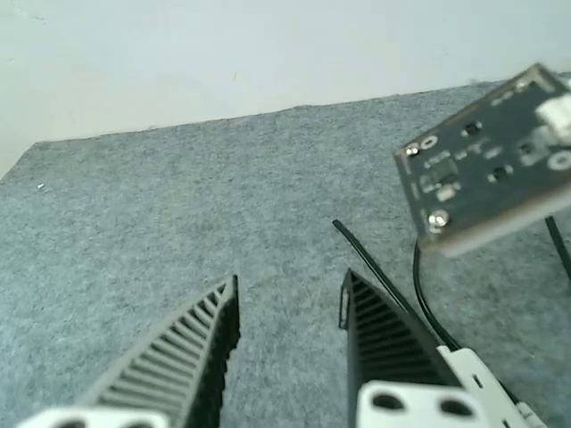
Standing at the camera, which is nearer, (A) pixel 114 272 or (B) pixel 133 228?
(A) pixel 114 272

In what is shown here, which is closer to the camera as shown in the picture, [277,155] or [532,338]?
[532,338]

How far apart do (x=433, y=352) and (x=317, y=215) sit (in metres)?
0.242

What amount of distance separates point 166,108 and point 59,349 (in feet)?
0.998

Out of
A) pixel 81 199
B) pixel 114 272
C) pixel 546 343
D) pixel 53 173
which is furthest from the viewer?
pixel 53 173

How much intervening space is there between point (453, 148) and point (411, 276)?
6.93 inches

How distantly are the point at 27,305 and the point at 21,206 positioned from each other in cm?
15.7

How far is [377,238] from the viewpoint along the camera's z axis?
295 millimetres

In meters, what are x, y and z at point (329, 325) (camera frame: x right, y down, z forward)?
(0.029, 0.070, 0.251)

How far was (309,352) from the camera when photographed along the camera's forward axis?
24.1 cm

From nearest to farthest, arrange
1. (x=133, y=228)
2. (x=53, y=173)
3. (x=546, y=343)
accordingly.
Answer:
(x=546, y=343) → (x=133, y=228) → (x=53, y=173)

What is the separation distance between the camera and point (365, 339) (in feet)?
0.303

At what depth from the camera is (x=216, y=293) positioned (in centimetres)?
11.0

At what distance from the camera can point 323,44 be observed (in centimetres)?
41.7

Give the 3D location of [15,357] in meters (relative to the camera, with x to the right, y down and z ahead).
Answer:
(-0.191, 0.102, 0.287)

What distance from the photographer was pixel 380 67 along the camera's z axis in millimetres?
425

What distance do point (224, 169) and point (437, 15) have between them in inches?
9.99

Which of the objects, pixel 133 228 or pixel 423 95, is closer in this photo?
pixel 133 228

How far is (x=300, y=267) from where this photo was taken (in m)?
0.290

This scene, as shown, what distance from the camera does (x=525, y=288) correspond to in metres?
0.243

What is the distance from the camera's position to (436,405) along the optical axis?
7.1 cm

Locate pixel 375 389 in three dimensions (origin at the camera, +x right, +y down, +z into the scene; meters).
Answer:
(0.017, 0.033, 0.076)

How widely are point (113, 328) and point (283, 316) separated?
124mm
